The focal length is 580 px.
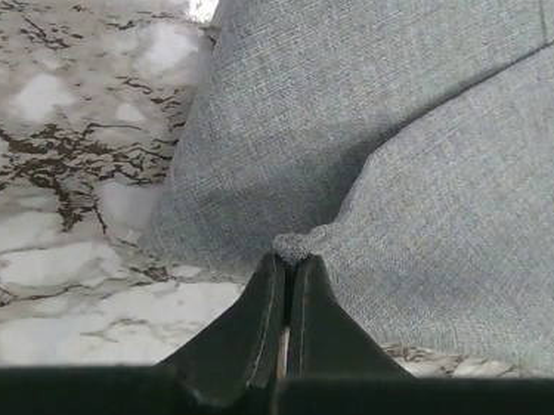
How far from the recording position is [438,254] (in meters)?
0.180

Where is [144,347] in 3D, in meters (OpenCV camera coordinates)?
(-0.044, 0.046, 0.195)

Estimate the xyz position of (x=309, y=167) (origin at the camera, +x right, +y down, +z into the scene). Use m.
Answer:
(0.010, -0.012, 0.178)

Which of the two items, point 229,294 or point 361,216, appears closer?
point 361,216

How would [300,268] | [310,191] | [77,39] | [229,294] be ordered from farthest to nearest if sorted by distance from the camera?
[229,294] → [310,191] → [77,39] → [300,268]

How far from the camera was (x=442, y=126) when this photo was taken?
0.634 ft

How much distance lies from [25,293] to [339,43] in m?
0.119

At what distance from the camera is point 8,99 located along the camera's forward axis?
157 millimetres

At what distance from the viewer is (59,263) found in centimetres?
17.6

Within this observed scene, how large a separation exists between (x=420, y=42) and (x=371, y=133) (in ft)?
0.113

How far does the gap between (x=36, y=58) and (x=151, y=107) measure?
0.106 ft

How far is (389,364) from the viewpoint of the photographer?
8.1 cm

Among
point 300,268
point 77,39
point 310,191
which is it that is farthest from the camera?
point 310,191

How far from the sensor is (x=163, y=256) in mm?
170

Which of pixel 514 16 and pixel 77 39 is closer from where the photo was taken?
pixel 77 39

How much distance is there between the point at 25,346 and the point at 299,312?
11.3 cm

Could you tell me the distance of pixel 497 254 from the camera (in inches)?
7.52

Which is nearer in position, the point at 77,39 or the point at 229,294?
the point at 77,39

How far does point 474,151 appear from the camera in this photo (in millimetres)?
198

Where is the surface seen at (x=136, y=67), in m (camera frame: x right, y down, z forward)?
(-0.039, -0.040, 0.166)

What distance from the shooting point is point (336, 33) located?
171 mm

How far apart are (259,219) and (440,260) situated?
0.059m

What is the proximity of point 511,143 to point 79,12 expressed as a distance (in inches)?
5.90
